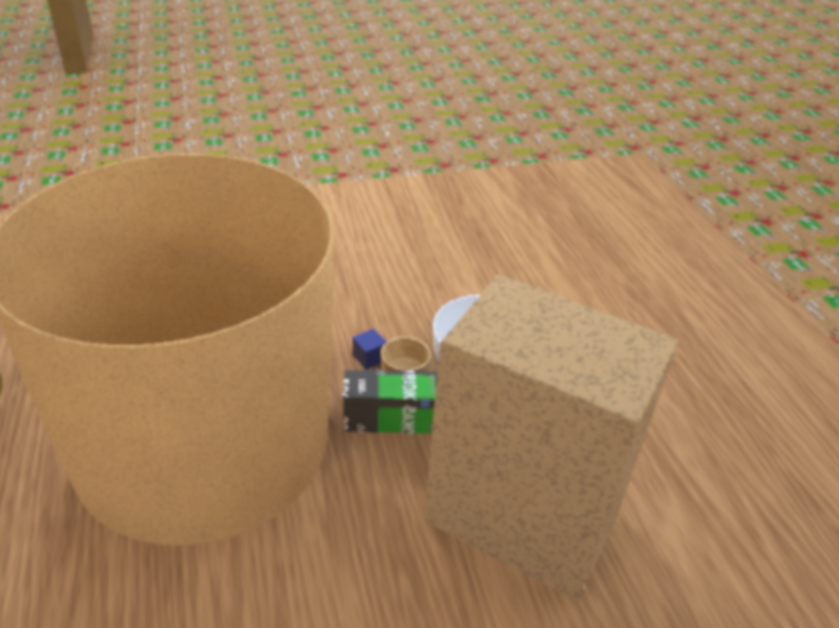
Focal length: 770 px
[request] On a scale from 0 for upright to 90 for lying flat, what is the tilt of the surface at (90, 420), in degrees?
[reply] 2°
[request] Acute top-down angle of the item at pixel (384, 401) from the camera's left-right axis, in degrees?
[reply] 2°
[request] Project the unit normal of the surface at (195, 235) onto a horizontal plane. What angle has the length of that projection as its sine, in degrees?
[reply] 88°
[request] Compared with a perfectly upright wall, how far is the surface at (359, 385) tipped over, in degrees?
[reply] 90°
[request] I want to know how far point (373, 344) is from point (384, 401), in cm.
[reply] 10 cm
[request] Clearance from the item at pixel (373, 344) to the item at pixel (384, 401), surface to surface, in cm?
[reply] 5 cm
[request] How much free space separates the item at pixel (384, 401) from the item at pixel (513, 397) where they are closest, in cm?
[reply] 2 cm
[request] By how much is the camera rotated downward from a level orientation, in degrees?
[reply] 40°
